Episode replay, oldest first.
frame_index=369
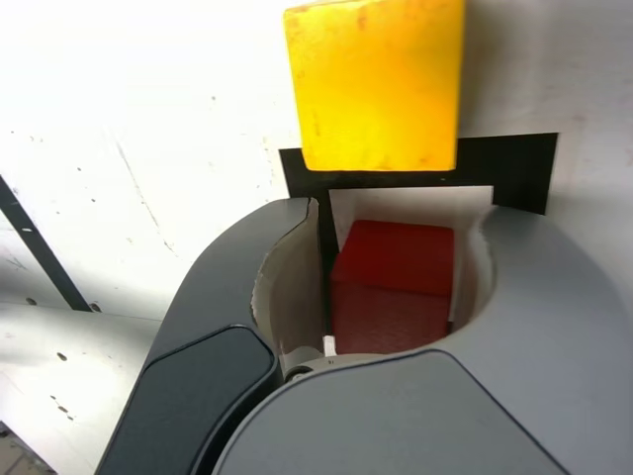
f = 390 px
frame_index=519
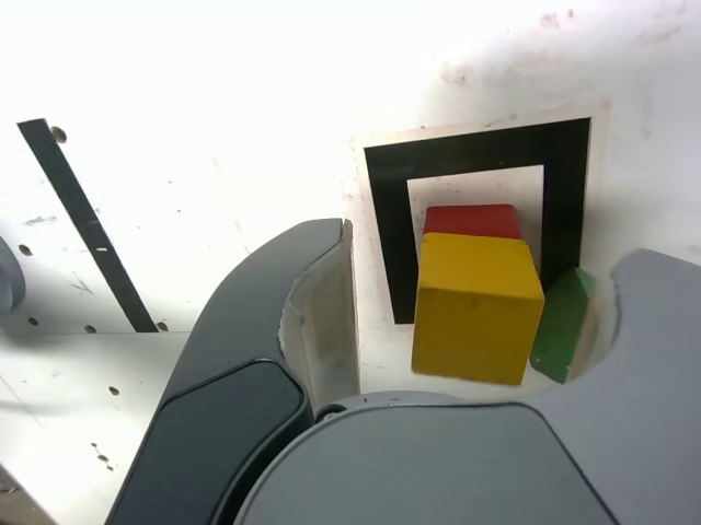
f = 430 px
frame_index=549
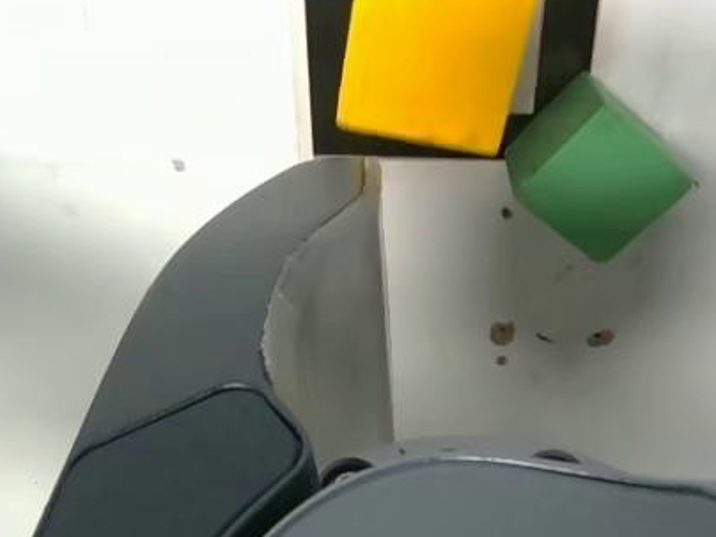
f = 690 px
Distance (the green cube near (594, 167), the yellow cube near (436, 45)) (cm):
7.8
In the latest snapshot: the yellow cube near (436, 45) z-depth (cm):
15.3
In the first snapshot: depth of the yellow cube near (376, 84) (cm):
9.2
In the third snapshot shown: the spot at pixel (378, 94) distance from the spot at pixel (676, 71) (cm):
12.7
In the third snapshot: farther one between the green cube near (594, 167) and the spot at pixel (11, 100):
spot at pixel (11, 100)
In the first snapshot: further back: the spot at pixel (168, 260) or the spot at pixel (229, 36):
spot at pixel (168, 260)
